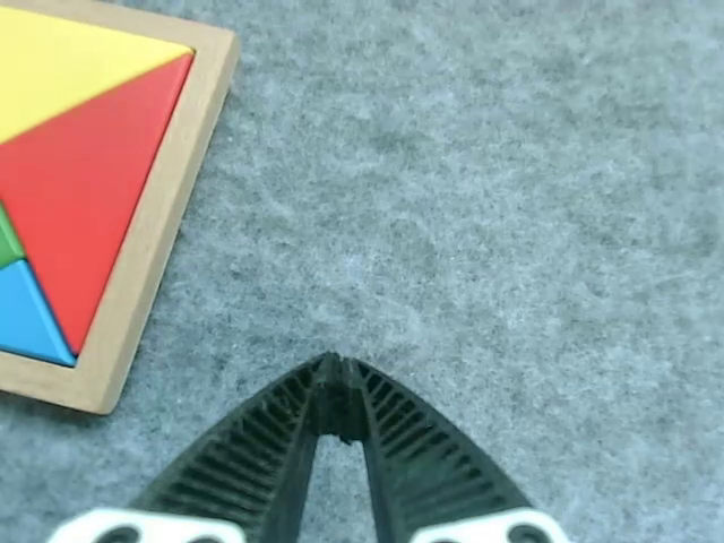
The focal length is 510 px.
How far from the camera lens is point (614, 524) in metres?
0.138

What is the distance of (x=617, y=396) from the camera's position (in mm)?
146

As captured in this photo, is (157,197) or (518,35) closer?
(157,197)

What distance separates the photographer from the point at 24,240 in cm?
14.3

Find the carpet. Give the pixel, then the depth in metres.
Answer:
(509, 170), 0.162 metres

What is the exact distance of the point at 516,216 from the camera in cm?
15.8

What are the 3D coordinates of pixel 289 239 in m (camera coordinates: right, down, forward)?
(-0.026, -0.010, 0.155)

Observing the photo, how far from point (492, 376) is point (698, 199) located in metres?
0.087

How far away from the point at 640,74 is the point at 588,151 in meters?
0.035

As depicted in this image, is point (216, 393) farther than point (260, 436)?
Yes

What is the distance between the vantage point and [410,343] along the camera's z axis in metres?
0.148

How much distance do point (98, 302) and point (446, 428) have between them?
101 mm

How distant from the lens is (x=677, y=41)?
0.571ft

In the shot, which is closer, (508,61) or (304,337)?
(304,337)

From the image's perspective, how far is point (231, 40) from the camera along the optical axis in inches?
6.37

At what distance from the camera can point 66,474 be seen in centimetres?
13.7

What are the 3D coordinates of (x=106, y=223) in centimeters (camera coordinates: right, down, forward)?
(-7.6, -1.4, 14.5)

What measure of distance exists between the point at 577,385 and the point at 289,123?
0.389 feet
